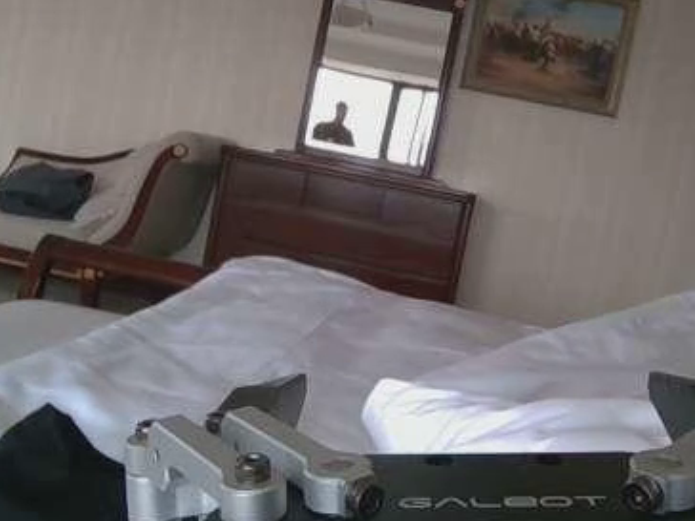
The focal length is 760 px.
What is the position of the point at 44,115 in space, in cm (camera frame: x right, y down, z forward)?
(-153.9, -75.0, 401.3)

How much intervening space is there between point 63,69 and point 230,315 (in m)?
3.10

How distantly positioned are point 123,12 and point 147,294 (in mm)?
1438

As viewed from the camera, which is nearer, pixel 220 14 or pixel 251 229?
pixel 251 229

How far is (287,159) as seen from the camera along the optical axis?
337.5 cm

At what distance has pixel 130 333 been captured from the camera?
3.860ft

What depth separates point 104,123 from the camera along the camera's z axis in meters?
3.98

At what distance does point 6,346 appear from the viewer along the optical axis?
1516 millimetres

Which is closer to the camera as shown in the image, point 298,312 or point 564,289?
point 298,312

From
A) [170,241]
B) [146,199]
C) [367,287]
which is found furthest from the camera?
[170,241]

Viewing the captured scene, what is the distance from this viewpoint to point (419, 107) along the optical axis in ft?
12.14

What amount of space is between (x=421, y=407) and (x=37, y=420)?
0.963ft

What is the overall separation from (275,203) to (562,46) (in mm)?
1603

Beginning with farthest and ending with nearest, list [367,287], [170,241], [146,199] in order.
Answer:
[170,241], [146,199], [367,287]

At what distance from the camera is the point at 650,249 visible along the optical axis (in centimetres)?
363.4

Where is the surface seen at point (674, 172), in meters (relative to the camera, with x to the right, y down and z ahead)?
(1.631, -0.436, 3.577)

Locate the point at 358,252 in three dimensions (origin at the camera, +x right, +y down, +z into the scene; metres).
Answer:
(0.051, -0.036, 3.376)

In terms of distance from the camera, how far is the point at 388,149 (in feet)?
12.29

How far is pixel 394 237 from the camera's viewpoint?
10.976ft

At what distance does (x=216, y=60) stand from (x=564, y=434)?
3613 millimetres

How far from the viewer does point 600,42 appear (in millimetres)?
3558

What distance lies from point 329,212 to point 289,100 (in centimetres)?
77.9

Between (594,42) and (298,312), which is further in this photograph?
(594,42)
